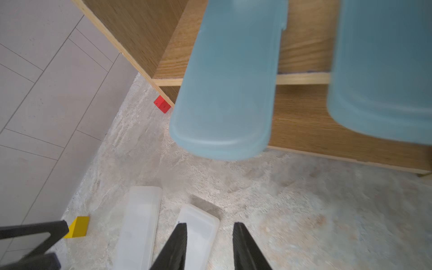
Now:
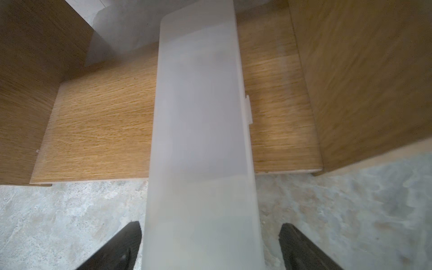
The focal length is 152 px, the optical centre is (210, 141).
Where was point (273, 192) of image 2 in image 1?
[384, 177]
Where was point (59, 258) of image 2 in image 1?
[215, 178]
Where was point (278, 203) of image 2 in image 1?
[387, 183]
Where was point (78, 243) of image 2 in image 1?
[229, 173]
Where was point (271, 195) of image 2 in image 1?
[382, 178]
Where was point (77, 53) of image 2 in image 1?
hidden
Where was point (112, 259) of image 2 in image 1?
on the gripper
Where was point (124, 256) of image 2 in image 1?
on the gripper
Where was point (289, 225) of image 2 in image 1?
on the gripper
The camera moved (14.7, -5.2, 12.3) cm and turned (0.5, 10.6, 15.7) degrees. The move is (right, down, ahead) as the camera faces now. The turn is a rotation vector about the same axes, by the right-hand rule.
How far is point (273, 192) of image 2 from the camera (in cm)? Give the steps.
Same point in image 1: (384, 177)
Lens distortion: small
With the camera's turn undone = (384, 177) rotated by (-0.5, -10.6, -15.7) degrees = (333, 135)
Disparity in x = 333 - 273 = 60 px
Pixels from centre = 333 - 210 = 123 px
Depth = (focal length * move right - pixels from centre * move ahead) / disparity = (152 * 14.7 - 123 * 12.3) / 60 = (2234.4 - 1512.9) / 60 = 721.5 / 60 = 12.0 cm
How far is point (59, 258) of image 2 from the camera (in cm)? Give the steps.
Same point in image 1: (215, 178)
Lens distortion: small, but non-square pixels can throw off triangulation
Depth by eye ≈ 17.2 cm
